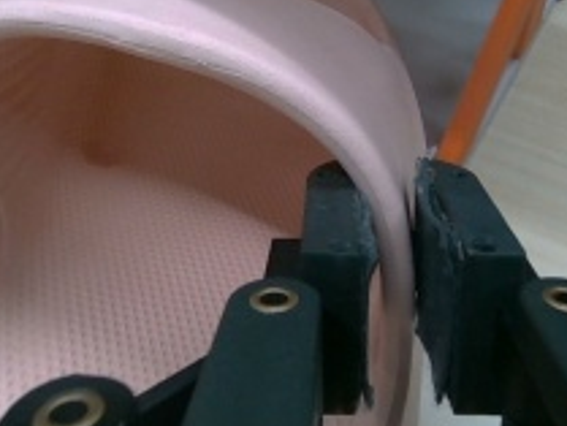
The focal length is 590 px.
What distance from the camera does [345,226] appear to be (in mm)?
82

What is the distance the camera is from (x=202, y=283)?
6.20 inches

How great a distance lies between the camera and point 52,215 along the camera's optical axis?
161mm

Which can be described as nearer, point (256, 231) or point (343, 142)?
point (343, 142)

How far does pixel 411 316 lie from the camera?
9.5 centimetres

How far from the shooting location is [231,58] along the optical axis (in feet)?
0.28

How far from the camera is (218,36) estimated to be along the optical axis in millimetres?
86

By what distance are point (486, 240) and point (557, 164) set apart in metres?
0.17

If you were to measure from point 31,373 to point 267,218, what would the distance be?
6.8 cm

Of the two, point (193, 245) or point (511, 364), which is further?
point (193, 245)

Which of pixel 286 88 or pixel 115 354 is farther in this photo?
pixel 115 354

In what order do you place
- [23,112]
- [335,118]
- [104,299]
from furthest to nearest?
[104,299]
[23,112]
[335,118]

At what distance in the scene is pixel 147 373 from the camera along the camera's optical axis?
0.14 meters

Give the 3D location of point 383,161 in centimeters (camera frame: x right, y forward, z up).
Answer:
(1.6, 9.2, 0.8)

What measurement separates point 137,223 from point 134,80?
0.133 feet

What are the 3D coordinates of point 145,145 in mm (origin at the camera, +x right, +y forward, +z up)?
(-40, 174, 20)

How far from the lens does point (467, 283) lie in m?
0.07

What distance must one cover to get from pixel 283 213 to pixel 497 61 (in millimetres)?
83

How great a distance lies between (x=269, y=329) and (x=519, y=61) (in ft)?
0.76

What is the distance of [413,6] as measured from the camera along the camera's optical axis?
281 millimetres

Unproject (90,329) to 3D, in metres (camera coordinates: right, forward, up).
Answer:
(-0.047, 0.153, -0.029)

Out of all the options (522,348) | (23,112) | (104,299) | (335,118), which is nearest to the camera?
(522,348)

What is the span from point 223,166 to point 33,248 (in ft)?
0.18
